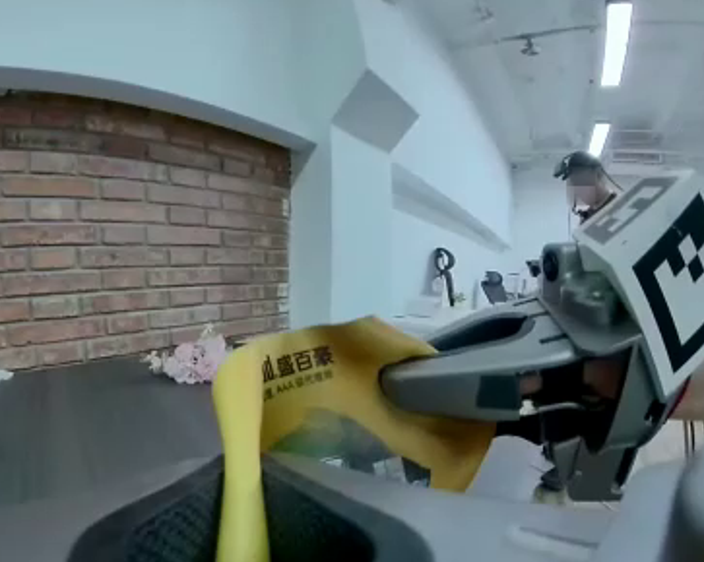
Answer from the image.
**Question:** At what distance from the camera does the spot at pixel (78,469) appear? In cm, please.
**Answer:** 19.5 cm.

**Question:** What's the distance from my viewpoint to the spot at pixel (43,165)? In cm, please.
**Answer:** 40.8 cm.

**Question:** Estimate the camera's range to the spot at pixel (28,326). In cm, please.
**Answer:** 38.2 cm.

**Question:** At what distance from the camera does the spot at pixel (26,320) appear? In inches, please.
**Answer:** 14.9 in.

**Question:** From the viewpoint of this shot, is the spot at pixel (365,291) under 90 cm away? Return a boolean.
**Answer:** False

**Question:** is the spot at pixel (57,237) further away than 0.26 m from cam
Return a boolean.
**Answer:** True

